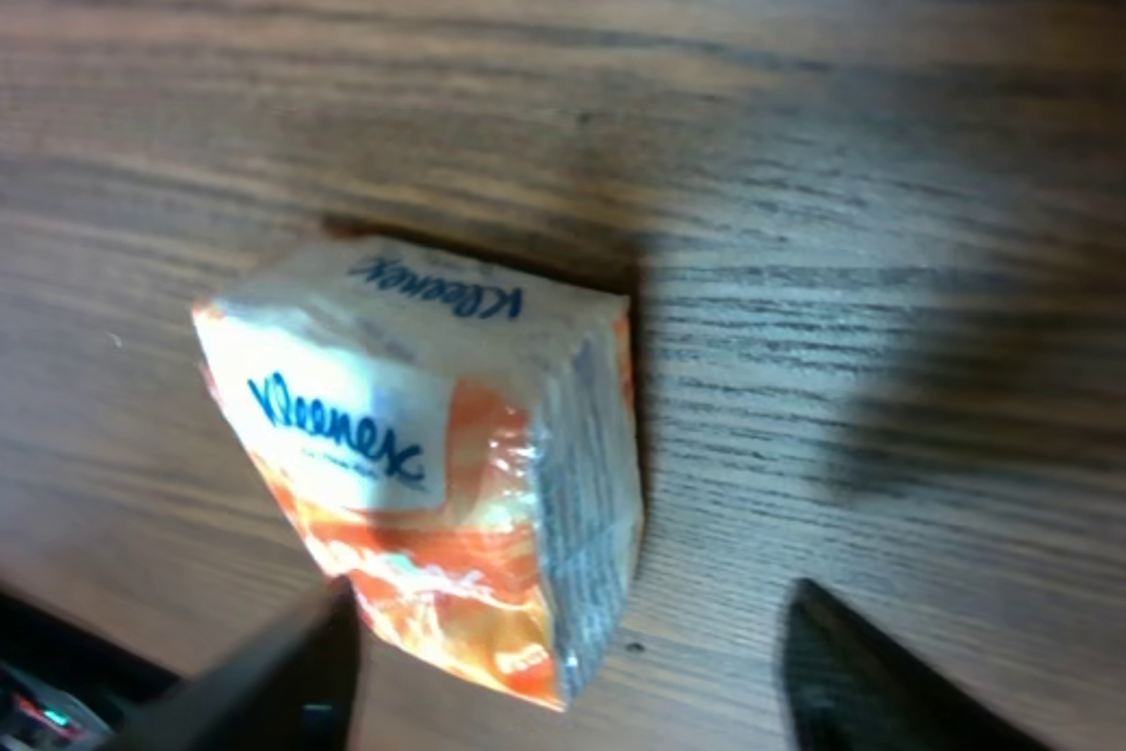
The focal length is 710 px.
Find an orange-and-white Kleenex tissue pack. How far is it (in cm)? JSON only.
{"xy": [424, 370], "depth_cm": 7.6}
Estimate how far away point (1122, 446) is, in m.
0.078
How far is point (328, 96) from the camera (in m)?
0.092
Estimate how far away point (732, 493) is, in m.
0.108
